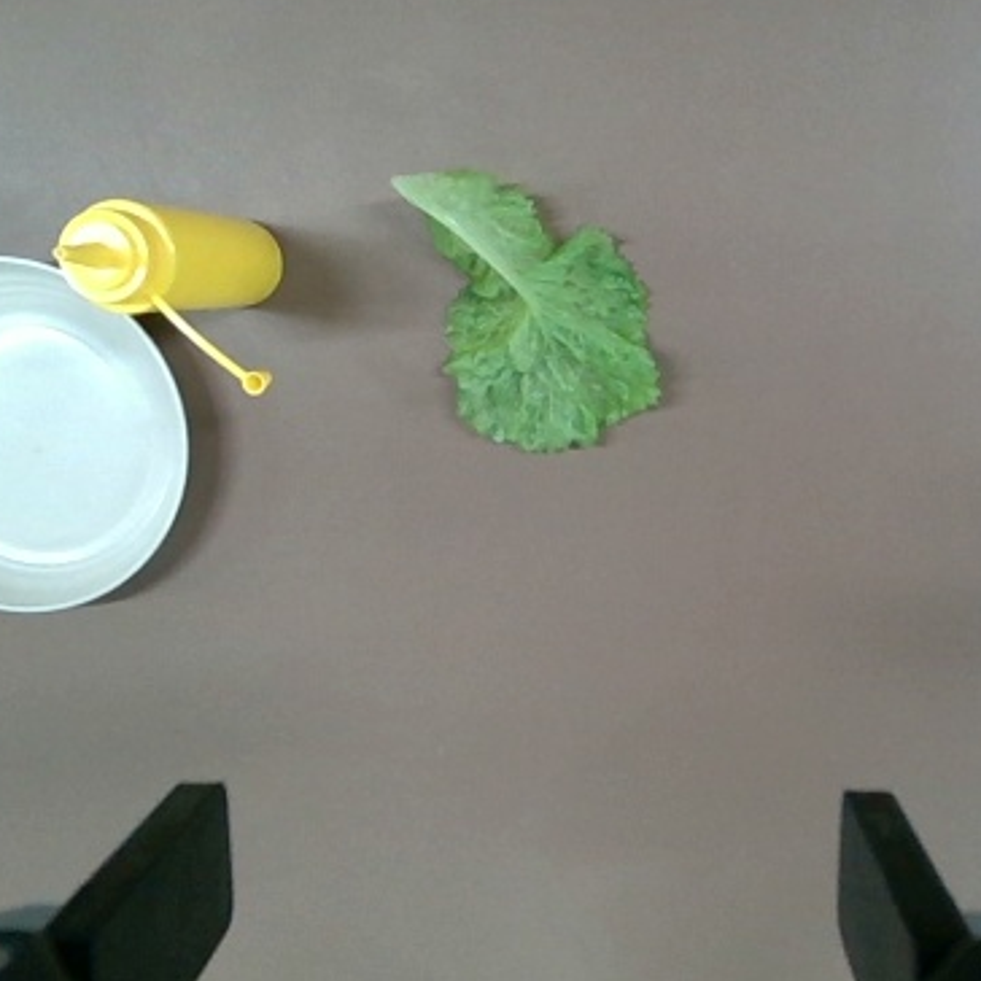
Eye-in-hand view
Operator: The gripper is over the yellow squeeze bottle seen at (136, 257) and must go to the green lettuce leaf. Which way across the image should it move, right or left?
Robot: Right
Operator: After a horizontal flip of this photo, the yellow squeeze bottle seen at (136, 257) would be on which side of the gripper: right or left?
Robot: Right
